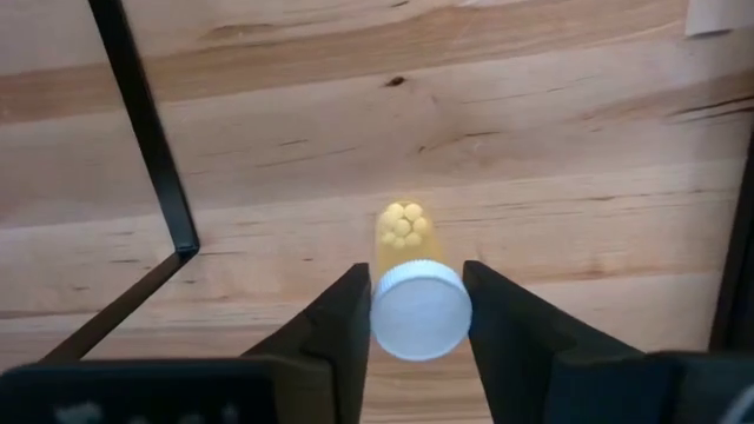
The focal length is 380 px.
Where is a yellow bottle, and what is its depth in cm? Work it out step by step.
Position in the image: (420, 299)
Opposite edges: (379, 280), (461, 280)
Size in pixels = 461 − 379 = 82 px
True size ≈ 2.0 cm
Depth = focal length × true size ÷ size in pixels = 380 × 2.0 ÷ 82 = 9.3 cm
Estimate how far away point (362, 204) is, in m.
0.158
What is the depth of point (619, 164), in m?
0.145
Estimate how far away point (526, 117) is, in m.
0.142
